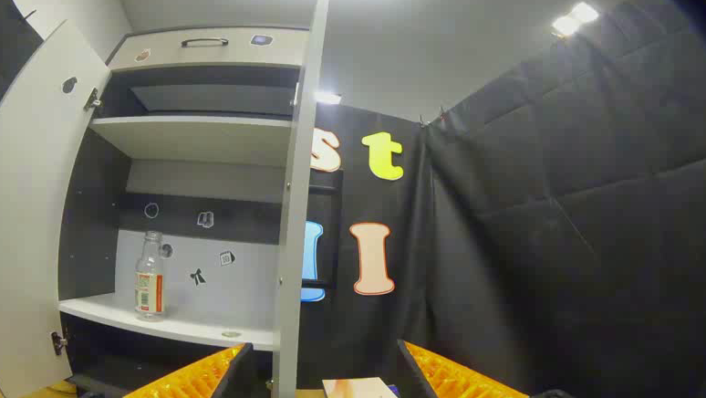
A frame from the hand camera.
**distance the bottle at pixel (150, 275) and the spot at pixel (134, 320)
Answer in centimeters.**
11.7cm.

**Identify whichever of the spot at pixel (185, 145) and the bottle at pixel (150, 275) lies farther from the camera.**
The spot at pixel (185, 145).

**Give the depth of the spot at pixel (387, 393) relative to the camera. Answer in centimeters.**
58.9cm.

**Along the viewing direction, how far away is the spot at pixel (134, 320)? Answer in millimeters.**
394mm.

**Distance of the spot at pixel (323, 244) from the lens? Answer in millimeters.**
988mm.

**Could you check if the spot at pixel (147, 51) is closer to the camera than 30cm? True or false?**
False.

